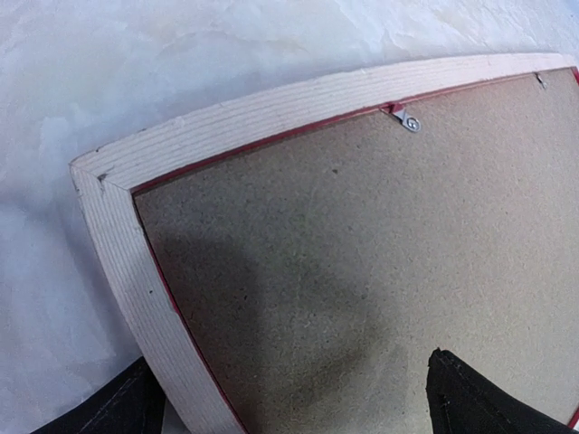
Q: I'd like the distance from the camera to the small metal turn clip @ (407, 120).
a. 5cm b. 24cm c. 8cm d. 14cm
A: d. 14cm
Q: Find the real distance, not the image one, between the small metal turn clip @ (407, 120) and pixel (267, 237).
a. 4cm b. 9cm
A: b. 9cm
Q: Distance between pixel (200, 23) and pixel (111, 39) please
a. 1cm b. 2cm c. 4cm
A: c. 4cm
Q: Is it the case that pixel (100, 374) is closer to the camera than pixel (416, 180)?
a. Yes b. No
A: a. Yes
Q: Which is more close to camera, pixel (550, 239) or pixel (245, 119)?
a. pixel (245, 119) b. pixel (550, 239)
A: a. pixel (245, 119)
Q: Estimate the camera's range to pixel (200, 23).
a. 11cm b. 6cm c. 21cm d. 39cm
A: a. 11cm
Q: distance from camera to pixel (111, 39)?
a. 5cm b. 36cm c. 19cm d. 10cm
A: d. 10cm
